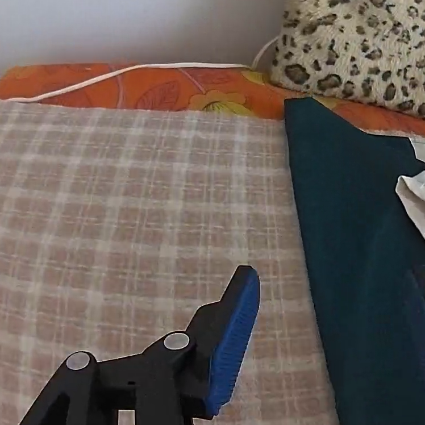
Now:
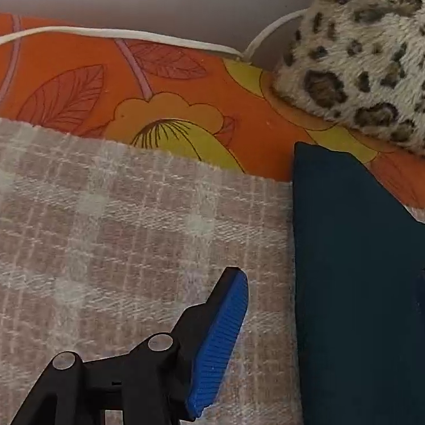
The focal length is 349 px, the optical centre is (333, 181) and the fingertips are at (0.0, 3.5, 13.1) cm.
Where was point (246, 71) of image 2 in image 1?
[254, 75]
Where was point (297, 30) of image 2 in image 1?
[276, 46]
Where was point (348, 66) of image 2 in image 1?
[306, 58]
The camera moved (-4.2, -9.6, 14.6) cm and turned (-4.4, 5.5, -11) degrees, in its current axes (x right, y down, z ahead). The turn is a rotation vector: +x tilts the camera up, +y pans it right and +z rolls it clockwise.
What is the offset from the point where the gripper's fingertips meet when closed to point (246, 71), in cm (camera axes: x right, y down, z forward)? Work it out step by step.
Same point in image 1: (254, 75)
Lens distortion: too large to triangulate
Estimated depth: about 20.3 cm
Right of the camera: about -5.3 cm
Down from the camera: about -6.8 cm
From the fingertips = (right, down, depth) - fingertips = (-5.3, -6.8, 20.3) - (0.0, 3.5, 13.1) = (-5.3, -10.3, 7.2) cm
If I closed now, would that point be between the fingertips? no
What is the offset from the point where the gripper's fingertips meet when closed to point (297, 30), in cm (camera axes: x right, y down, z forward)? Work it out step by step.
Same point in image 1: (276, 46)
Lens distortion: too large to triangulate
Estimated depth: about 18.4 cm
Right of the camera: about -2.0 cm
Down from the camera: about -8.6 cm
From the fingertips = (right, down, depth) - fingertips = (-2.0, -8.6, 18.4) - (0.0, 3.5, 13.1) = (-2.0, -12.1, 5.3) cm
If I closed now, would that point be between the fingertips? no
